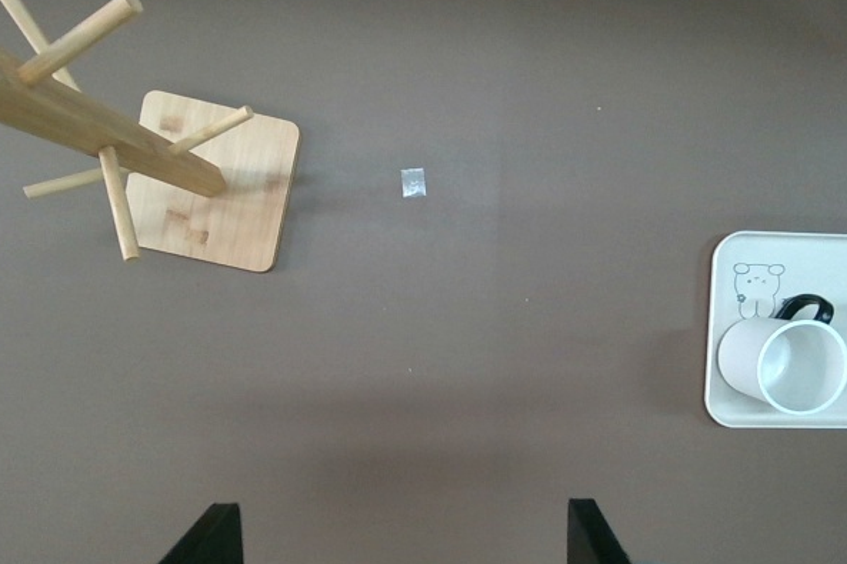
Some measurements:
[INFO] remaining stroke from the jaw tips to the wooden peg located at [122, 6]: 98 millimeters
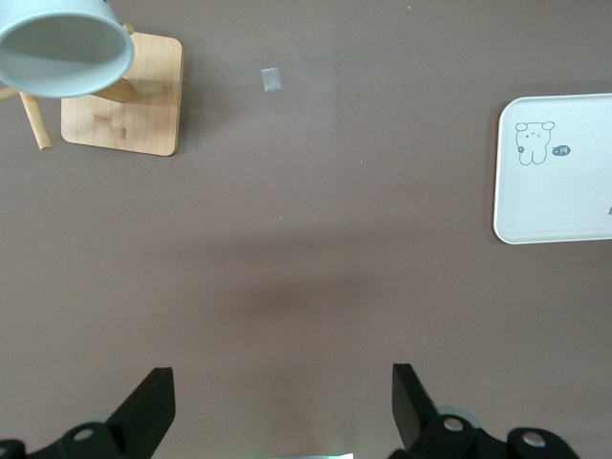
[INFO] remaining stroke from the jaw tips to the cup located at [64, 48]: 162 millimeters
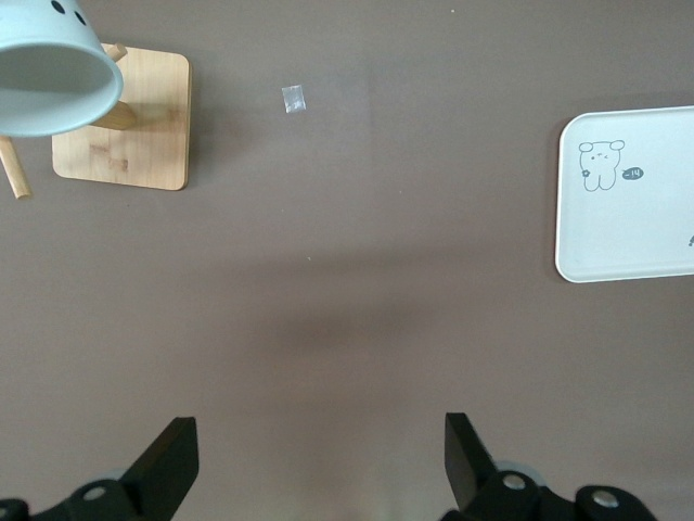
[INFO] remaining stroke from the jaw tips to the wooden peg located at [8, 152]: 139 millimeters
